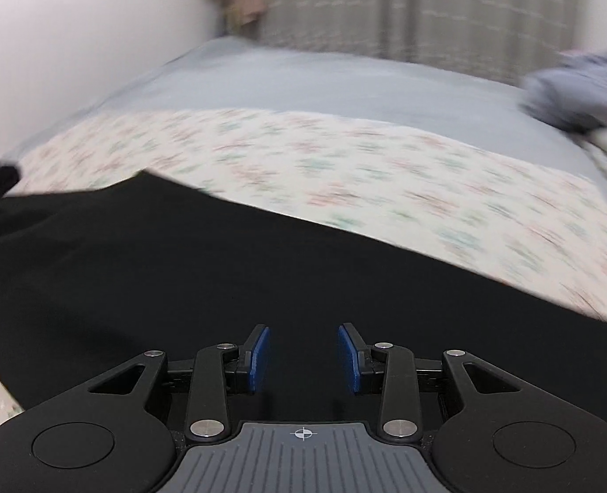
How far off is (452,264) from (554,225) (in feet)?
0.817

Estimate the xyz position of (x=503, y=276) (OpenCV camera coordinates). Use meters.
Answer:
(0.239, 0.035, 0.340)

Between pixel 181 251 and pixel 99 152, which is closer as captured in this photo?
pixel 181 251

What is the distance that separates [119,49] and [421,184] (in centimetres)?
171.7

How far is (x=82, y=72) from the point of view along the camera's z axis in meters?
1.173

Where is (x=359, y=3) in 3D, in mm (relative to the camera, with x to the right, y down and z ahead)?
(357, -1561, 1670)

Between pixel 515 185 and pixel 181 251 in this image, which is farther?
pixel 515 185

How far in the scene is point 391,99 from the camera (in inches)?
31.81

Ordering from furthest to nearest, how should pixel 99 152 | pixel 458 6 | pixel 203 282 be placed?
pixel 458 6 > pixel 99 152 > pixel 203 282

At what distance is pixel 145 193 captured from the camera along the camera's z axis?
16.91 inches

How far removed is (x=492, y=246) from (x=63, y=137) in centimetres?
93.0

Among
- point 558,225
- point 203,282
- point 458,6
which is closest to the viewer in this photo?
point 203,282

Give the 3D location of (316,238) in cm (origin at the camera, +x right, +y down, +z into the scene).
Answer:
(1.4, -0.9, 36.0)

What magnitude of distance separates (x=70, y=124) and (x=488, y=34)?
2.202 metres

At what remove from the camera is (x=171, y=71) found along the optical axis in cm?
103.3

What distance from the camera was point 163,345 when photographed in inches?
10.12

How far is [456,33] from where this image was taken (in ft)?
5.200

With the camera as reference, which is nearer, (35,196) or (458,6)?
(35,196)

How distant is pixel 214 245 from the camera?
345 mm

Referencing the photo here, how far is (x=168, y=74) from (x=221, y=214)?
945mm

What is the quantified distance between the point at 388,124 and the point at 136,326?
627mm

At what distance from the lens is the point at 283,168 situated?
514 millimetres

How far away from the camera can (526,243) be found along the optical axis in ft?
1.263
